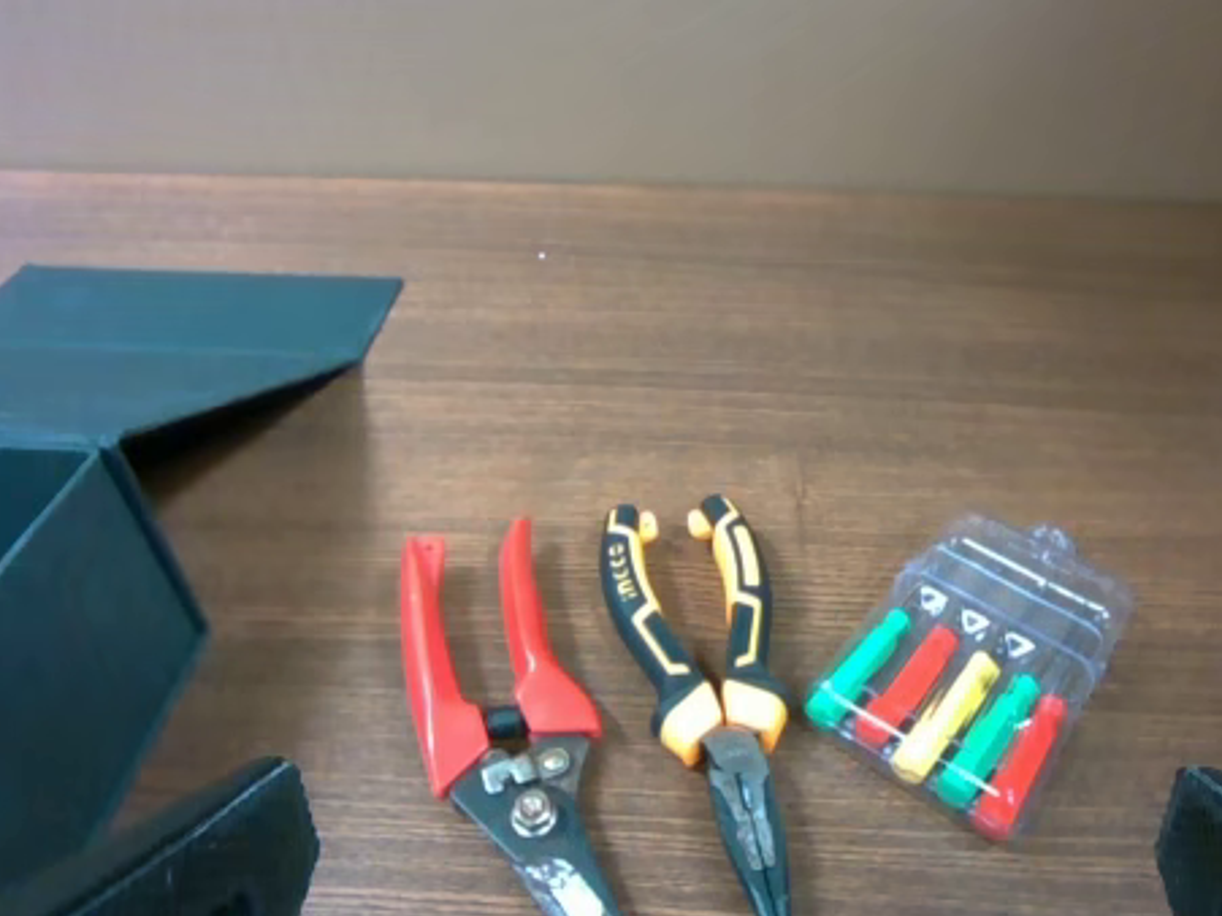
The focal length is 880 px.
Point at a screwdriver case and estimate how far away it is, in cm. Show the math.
Position in the image: (949, 695)
Edges: (887, 596), (1078, 720)
Size in pixels = √((1078 - 887)² + (720 - 596)²) = 228 px
Actual size ≈ 7.3 cm
Depth = focal length × actual size / size in pixels = 880 × 7.3 / 228 = 28.2 cm
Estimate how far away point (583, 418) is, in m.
0.39
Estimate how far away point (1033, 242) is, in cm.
55.2
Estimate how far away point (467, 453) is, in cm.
36.9
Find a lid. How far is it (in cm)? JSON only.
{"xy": [93, 353], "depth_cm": 40.7}
